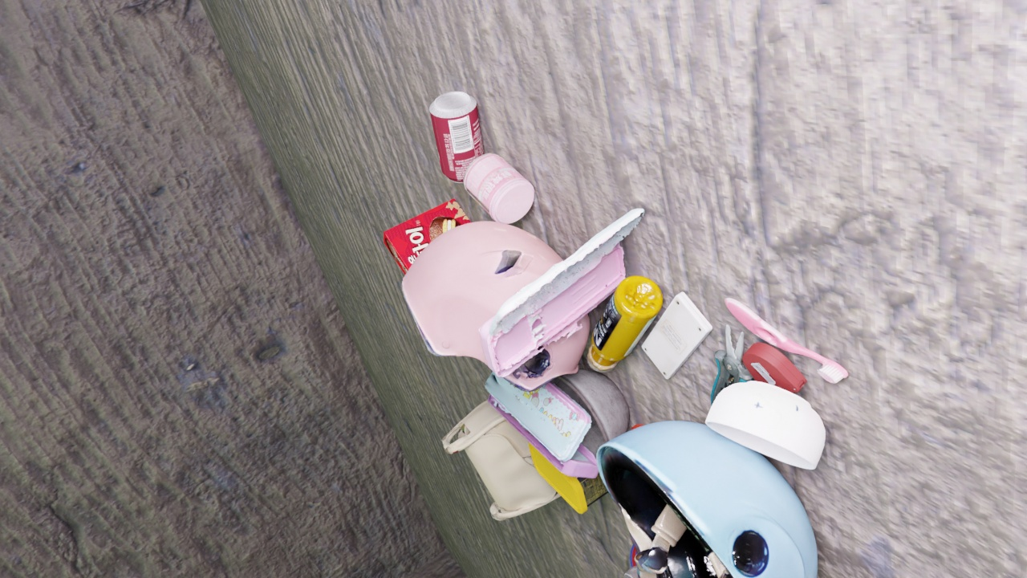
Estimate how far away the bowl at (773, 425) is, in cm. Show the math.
Endpoints: (714, 399), (824, 447)
Physical span ≈ 11.1 cm
Span in pixels = √((824 − 714)² + (447 − 399)²) = 120 px
Focal length ≈ 740 px
Depth = focal length × physical span ÷ span in pixels = 740 × 11.1 ÷ 120 = 68.5 cm
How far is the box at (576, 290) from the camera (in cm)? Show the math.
Endpoints: (480, 333), (644, 212)
Physical span ≈ 21.7 cm
Span in pixels = √((644 − 480)² + (333 − 212)²) = 204 px
Depth = focal length × physical span ÷ span in pixels = 740 × 21.7 ÷ 204 = 78.7 cm
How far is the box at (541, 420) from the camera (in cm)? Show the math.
Endpoints: (490, 374), (597, 476)
Physical span ≈ 21.0 cm
Span in pixels = √((597 − 490)² + (476 − 374)²) = 148 px
Depth = focal length × physical span ÷ span in pixels = 740 × 21.0 ÷ 148 = 105.0 cm
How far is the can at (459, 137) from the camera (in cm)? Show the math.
Endpoints: (444, 93), (463, 181)
Physical span ≈ 12.3 cm
Span in pixels = √((463 − 444)² + (181 − 93)²) = 90 px
Depth = focal length × physical span ÷ span in pixels = 740 × 12.3 ÷ 90 = 101.1 cm
